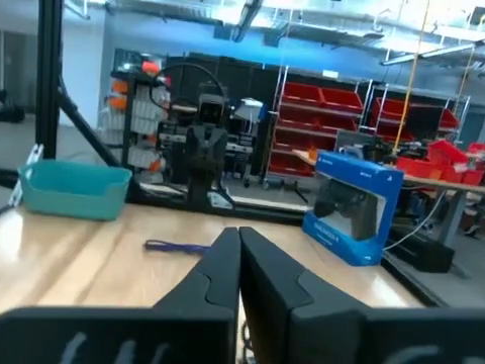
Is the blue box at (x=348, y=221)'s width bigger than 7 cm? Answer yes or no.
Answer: Yes.
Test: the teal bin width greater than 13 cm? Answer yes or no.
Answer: Yes.
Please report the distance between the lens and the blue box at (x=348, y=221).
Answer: The distance between the lens and the blue box at (x=348, y=221) is 60.5 cm.
